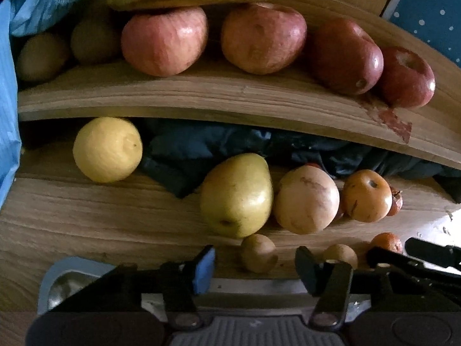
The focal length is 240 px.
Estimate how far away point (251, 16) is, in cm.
13.1
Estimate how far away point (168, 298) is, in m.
0.070
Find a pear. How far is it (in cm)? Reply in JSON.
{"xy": [237, 194], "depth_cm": 14.4}
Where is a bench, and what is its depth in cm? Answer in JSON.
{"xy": [79, 215], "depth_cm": 16.0}
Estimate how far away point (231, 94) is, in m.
0.161
